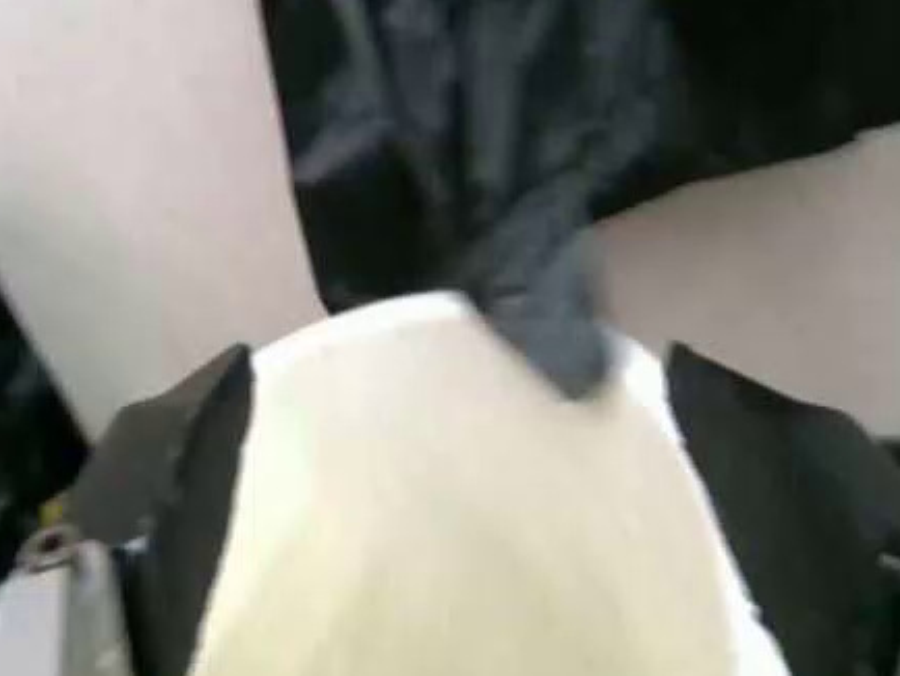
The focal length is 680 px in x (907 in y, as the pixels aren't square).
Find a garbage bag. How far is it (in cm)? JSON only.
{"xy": [511, 57], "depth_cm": 35.1}
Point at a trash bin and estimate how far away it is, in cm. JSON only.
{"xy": [480, 621], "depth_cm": 30.8}
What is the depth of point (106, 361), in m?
0.669
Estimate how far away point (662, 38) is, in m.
0.319
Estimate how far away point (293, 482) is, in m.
0.307
